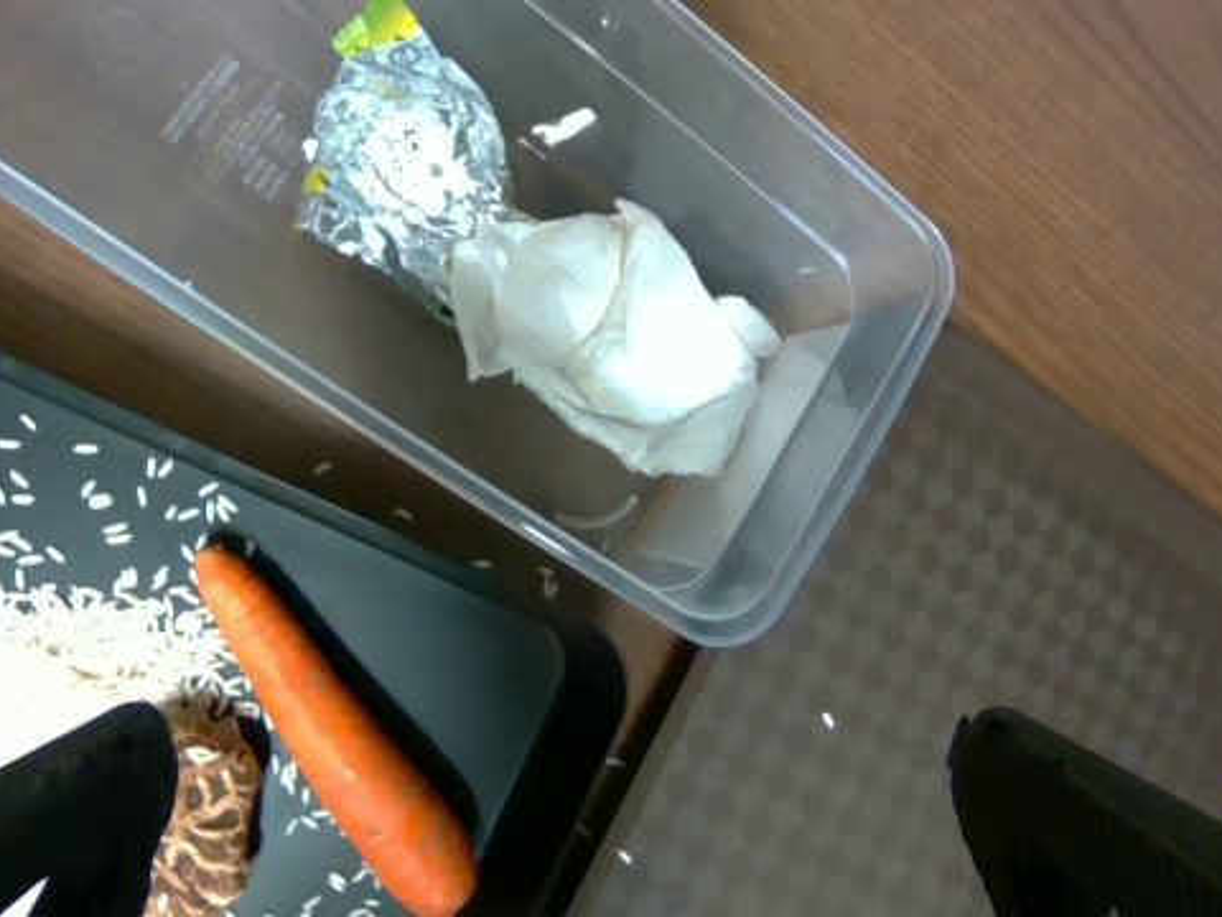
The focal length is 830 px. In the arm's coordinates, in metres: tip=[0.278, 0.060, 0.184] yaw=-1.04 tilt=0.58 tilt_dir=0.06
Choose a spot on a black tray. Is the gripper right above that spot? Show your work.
Black tray: pixel (477, 625)
Going straight down, the gripper lands at: (406, 585)
Error right in the picture ≈ 0.024 m
Error up in the picture ≈ -0.014 m
Picture right, in the arm's axes = (cos(yaw), sin(yaw)) = (cos(-1.04), sin(-1.04)) = (0.506, -0.862)
Picture up, in the arm's axes = (-sin(yaw), cos(yaw)) = (0.862, 0.506)
Move = error right × picture right + error up × picture up = 0.024 × (0.506, -0.862) + (-0.014) × (0.862, 0.506) = (0.000, -0.028) m
New position = tip + move = (0.278, 0.060) + (0.000, -0.028) = (0.278, 0.032) m
Distance to move = √(0.000² + (-0.028)²) = 0.028 m
Lined up (within 0.02 m)? 0.028 ≥ 0.02, so no
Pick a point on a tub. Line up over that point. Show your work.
Tub: pixel (821, 383)
Going straight down, the gripper lands at: (406, 585)
Error right in the picture ≈ 0.117 m
Error up in the picture ≈ 0.066 m
Picture right, in the arm's axes = (cos(yaw), sin(yaw)) = (cos(-1.04), sin(-1.04)) = (0.506, -0.862)
Picture up, in the arm's axes = (-sin(yaw), cos(yaw)) = (0.862, 0.506)
Move = error right × picture right + error up × picture up = 0.117 × (0.506, -0.862) + 0.066 × (0.862, 0.506) = (0.116, -0.067) m
New position = tip + move = (0.278, 0.060) + (0.116, -0.067) = (0.394, -0.007) m
Distance to move = √(0.116² + (-0.067)²) = 0.134 m
Already lined up (within 0.02 m)? 0.134 ≥ 0.02, so no
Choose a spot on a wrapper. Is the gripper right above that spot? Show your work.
Wrapper: pixel (398, 154)
Going straight down, the gripper lands at: (406, 585)
Error right in the picture ≈ -0.010 m
Error up in the picture ≈ 0.132 m
Picture right, in the arm's axes = (cos(yaw), sin(yaw)) = (cos(-1.04), sin(-1.04)) = (0.506, -0.862)
Picture up, in the arm's axes = (-sin(yaw), cos(yaw)) = (0.862, 0.506)
Move = error right × picture right + error up × picture up = -0.010 × (0.506, -0.862) + 0.132 × (0.862, 0.506) = (0.109, 0.075) m
New position = tip + move = (0.278, 0.060) + (0.109, 0.075) = (0.387, 0.135) m
Distance to move = √(0.109² + 0.075²) = 0.132 m
Lined up (within 0.02 m)? 0.132 ≥ 0.02, so no
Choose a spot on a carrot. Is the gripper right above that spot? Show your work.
Carrot: pixel (324, 739)
Going straight down, the gripper lands at: (406, 585)
Error right in the picture ≈ -0.025 m
Error up in the picture ≈ -0.045 m
Picture right, in the arm's axes = (cos(yaw), sin(yaw)) = (cos(-1.04), sin(-1.04)) = (0.506, -0.862)
Picture up, in the arm's axes = (-sin(yaw), cos(yaw)) = (0.862, 0.506)
Move = error right × picture right + error up × picture up = -0.025 × (0.506, -0.862) + (-0.045) × (0.862, 0.506) = (-0.051, -0.001) m
New position = tip + move = (0.278, 0.060) + (-0.051, -0.001) = (0.227, 0.059) m
Distance to move = √((-0.051)² + (-0.001)²) = 0.051 m
Lined up (within 0.02 m)? 0.051 ≥ 0.02, so no
